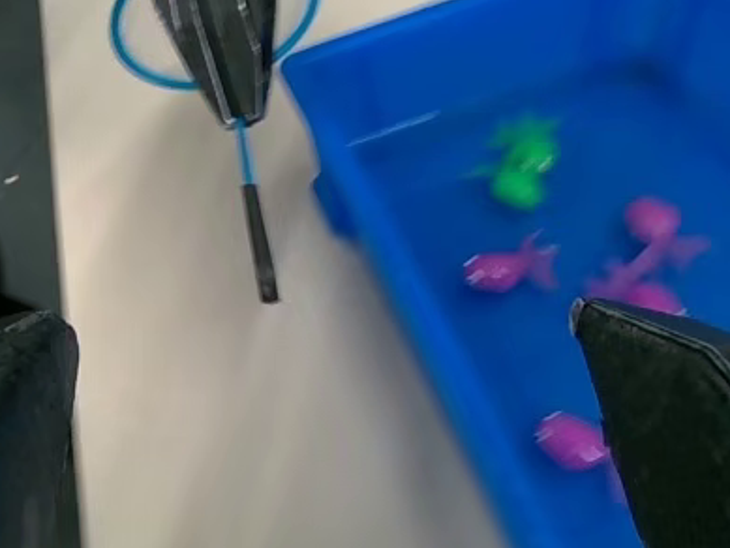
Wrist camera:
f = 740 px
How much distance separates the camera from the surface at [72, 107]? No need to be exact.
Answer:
46cm
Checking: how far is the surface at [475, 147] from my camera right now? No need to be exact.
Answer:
35cm
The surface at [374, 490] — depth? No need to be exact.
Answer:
27cm
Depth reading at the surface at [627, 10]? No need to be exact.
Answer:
34cm
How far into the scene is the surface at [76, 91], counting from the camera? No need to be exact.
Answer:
47cm
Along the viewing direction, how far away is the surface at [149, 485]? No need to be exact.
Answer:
29cm
